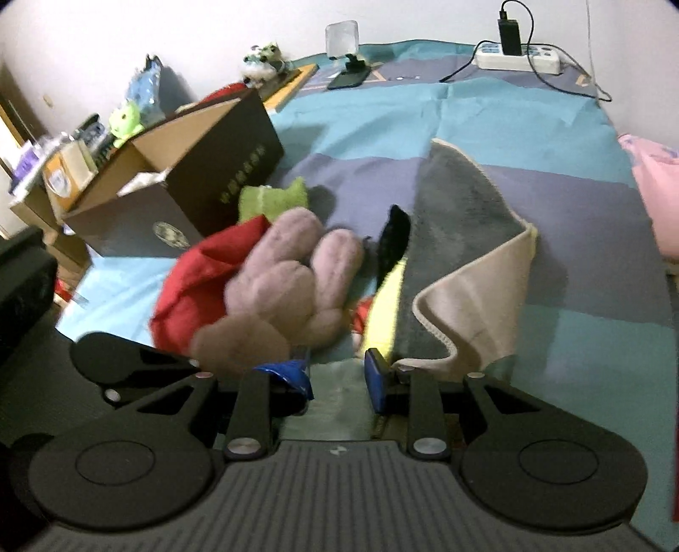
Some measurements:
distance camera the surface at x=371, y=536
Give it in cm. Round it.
It's roughly 4 cm from the lens.
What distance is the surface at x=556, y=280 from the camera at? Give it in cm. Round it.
About 19 cm.
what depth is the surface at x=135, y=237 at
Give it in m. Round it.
Looks like 0.33 m.
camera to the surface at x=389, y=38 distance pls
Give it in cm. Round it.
About 52 cm.
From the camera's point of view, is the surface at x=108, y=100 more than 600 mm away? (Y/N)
Y
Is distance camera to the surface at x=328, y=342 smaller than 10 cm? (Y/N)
N
